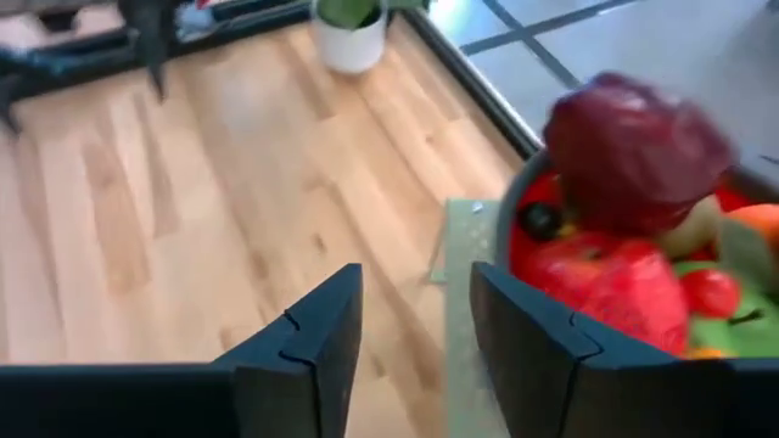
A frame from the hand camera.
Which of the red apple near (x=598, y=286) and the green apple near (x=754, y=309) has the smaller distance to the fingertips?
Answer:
The red apple.
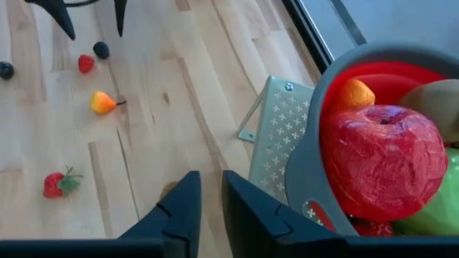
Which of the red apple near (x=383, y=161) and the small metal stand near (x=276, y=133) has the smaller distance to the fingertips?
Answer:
The red apple.
